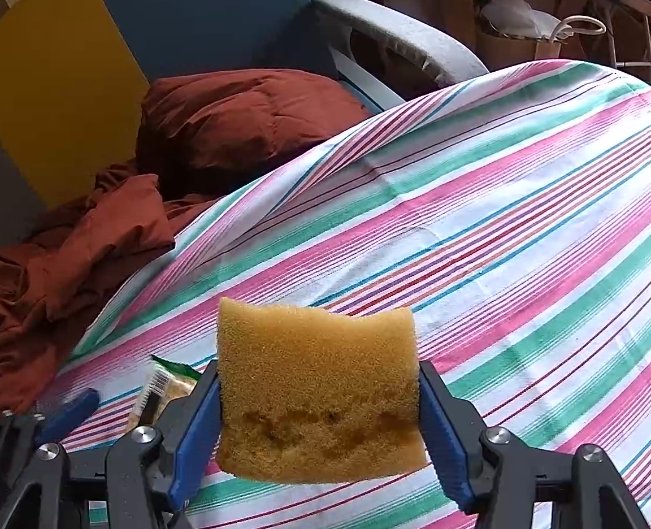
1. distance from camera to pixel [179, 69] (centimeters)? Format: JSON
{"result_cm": 57.6}
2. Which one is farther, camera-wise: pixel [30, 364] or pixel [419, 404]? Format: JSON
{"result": "pixel [30, 364]"}
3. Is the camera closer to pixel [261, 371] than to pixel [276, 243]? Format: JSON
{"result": true}
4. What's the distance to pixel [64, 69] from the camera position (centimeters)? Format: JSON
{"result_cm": 47.3}
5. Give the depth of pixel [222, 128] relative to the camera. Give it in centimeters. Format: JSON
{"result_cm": 36.5}
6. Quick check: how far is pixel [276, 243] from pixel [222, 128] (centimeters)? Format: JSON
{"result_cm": 20.8}
